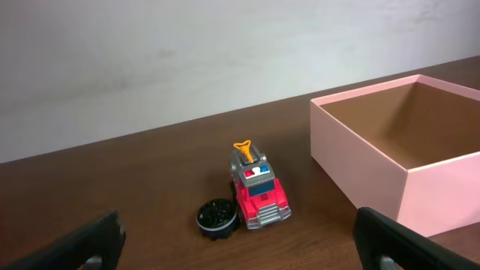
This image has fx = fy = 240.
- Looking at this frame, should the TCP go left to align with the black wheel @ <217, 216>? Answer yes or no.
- Yes
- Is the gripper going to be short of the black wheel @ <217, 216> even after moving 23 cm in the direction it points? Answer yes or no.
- No
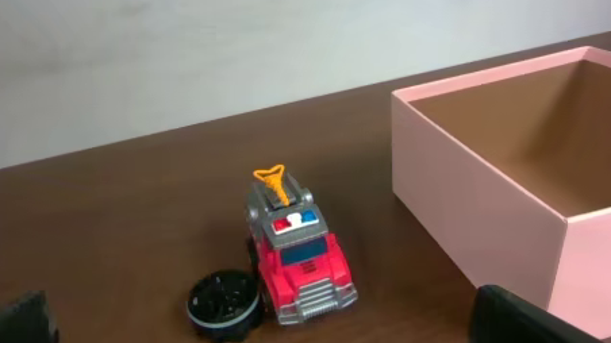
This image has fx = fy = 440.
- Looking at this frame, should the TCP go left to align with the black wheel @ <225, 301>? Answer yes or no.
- Yes
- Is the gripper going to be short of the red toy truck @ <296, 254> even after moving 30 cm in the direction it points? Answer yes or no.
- No
